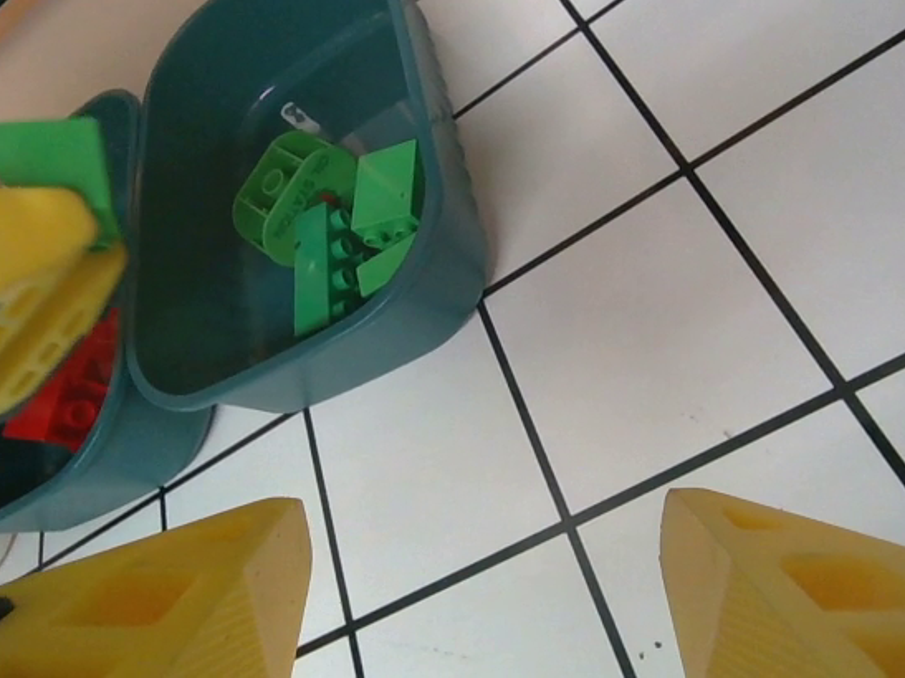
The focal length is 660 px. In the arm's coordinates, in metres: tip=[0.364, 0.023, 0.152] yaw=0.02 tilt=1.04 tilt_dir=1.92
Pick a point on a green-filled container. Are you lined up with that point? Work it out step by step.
Green-filled container: pixel (437, 281)
Where the gripper would land if it went straight down: (705, 582)
Error right in the image ≈ -0.067 m
Error up in the image ≈ 0.102 m
Image right, in the arm's axes = (cos(yaw), sin(yaw)) = (cos(0.02), sin(0.02)) = (1.000, 0.020)
Image up, in the arm's axes = (-sin(yaw), cos(yaw)) = (-0.020, 1.000)
Move = error right × image right + error up × image up = -0.067 × (1.000, 0.020) + 0.102 × (-0.020, 1.000) = (-0.069, 0.101) m
Goal = tip + move = (0.364, 0.023) + (-0.069, 0.101) = (0.295, 0.124) m
Length of the move = √((-0.069)² + 0.101²) = 0.122 m
Lined up (within 0.02 m)? 0.122 ≥ 0.02, so no
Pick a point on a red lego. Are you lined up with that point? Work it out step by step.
Red lego: pixel (67, 396)
Where the gripper would land if it went straight down: (705, 582)
Error right in the image ≈ -0.272 m
Error up in the image ≈ 0.092 m
Image right, in the arm's axes = (cos(yaw), sin(yaw)) = (cos(0.02), sin(0.02)) = (1.000, 0.020)
Image up, in the arm's axes = (-sin(yaw), cos(yaw)) = (-0.020, 1.000)
Move = error right × image right + error up × image up = -0.272 × (1.000, 0.020) + 0.092 × (-0.020, 1.000) = (-0.274, 0.087) m
Goal = tip + move = (0.364, 0.023) + (-0.274, 0.087) = (0.090, 0.110) m
Length of the move = √((-0.274)² + 0.087²) = 0.287 m
Lined up (within 0.02 m)? 0.287 ≥ 0.02, so no
